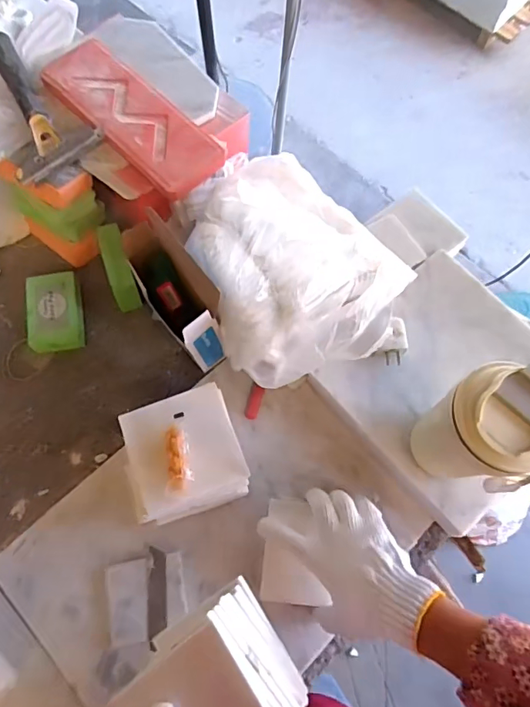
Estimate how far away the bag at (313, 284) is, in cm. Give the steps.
Opposite edges: (286, 152), (286, 385)
True size ≈ 25.2 cm
Apparent size = 385 - 152 = 233 px
Focal length ≈ 490 px
Depth = focal length · true size / apparent size = 490 · 25.2 / 233 = 53.0 cm
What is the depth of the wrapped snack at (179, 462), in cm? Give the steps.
Opposite edges: (172, 426), (182, 490)
True size ≈ 6.0 cm
Apparent size = √((182 - 172)² + (490 - 426)²) = 65 px
Depth = focal length · true size / apparent size = 490 · 6.0 / 65 = 45.2 cm
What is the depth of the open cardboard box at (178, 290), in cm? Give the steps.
Opposite edges: (125, 230), (223, 360)
True size ≈ 18.6 cm
Apparent size = √((223 - 125)² + (360 - 230)²) = 163 px
Depth = focal length · true size / apparent size = 490 · 18.6 / 163 = 55.9 cm
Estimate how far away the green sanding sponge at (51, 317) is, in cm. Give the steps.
Opposite edges: (55, 273), (55, 353)
True size ≈ 10.0 cm
Apparent size = 353 - 273 = 80 px
Depth = focal length · true size / apparent size = 490 · 10.0 / 80 = 61.2 cm
